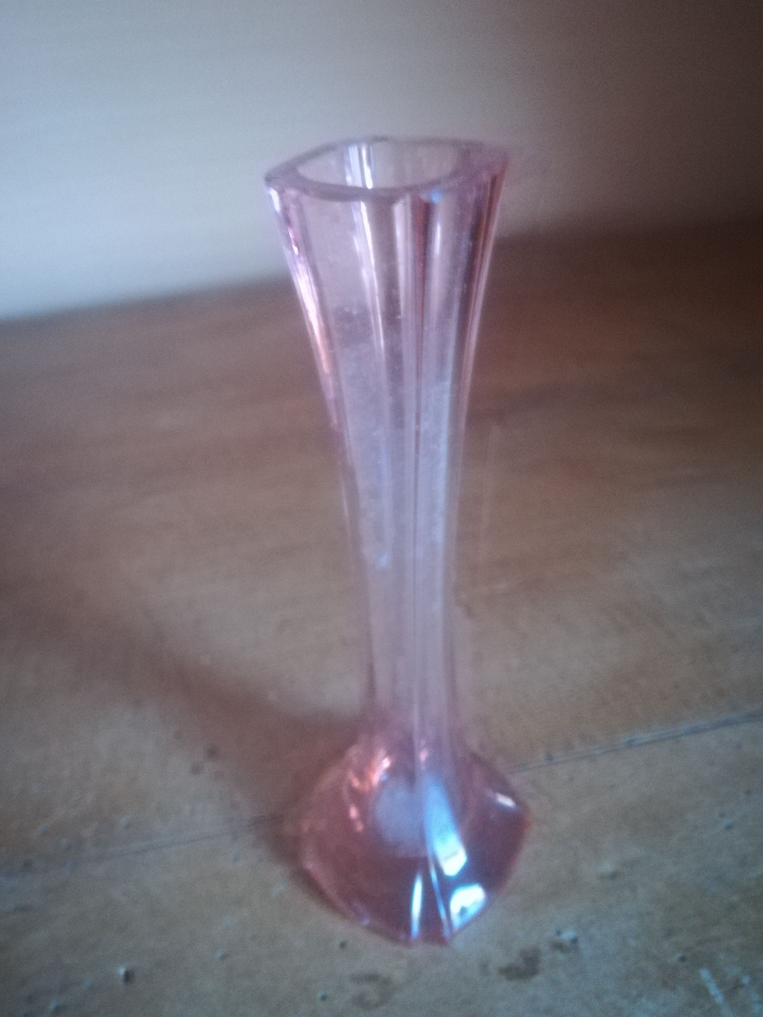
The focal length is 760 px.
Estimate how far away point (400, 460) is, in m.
0.155
